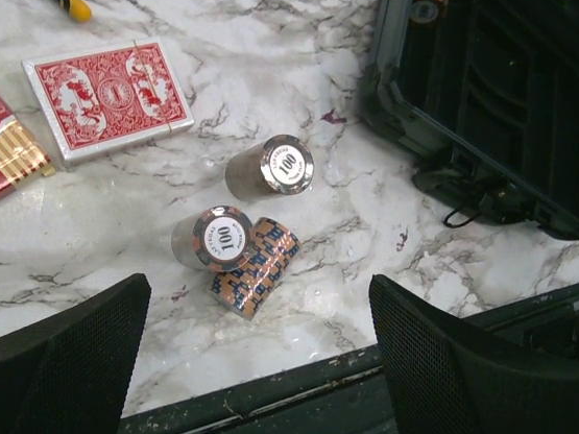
What side-to-side motion aligns the claw with the black case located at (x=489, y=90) (cm)?
right by 23.5
What side-to-side motion aligns the claw with the red-backed card deck located at (x=110, y=98) (cm)?
left by 10.2
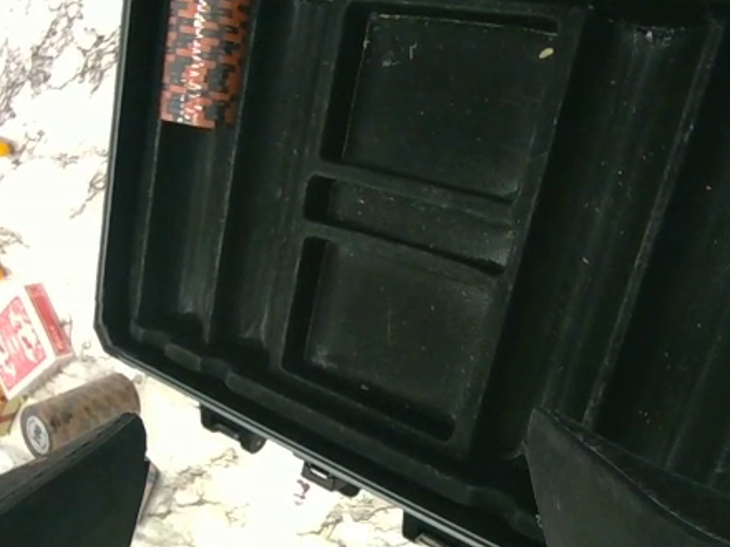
What side-to-side motion aligns the claw with the black case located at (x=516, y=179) (cm)?
right by 6.9
What side-to-side motion aligns the claw with the brown-red poker chip roll located at (x=208, y=35) (cm)?
left by 6.3
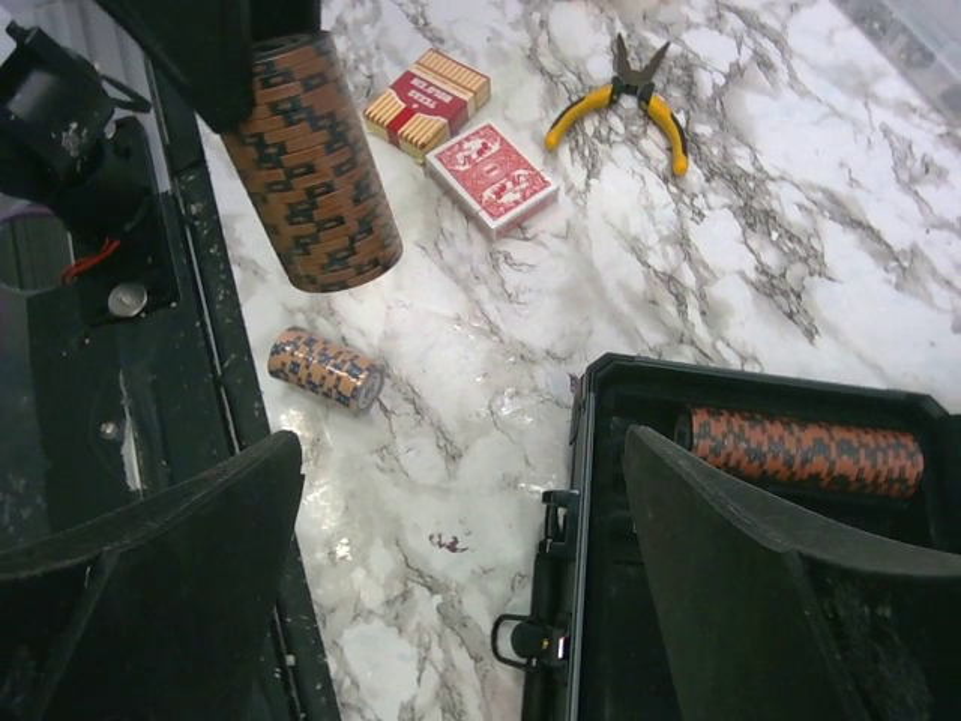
What side-to-side motion aligns the claw with the red-backed card deck (cm)?
right by 0.6
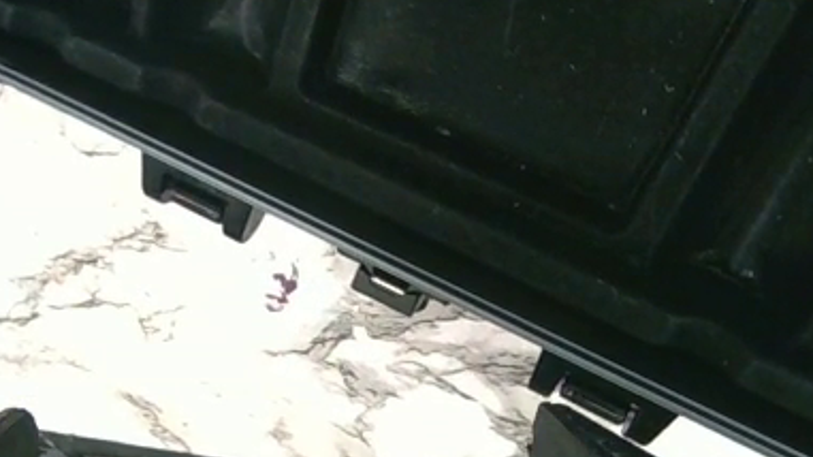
What side-to-side motion aligns the claw with the case located at (x=622, y=73) (cm)?
right by 8.3
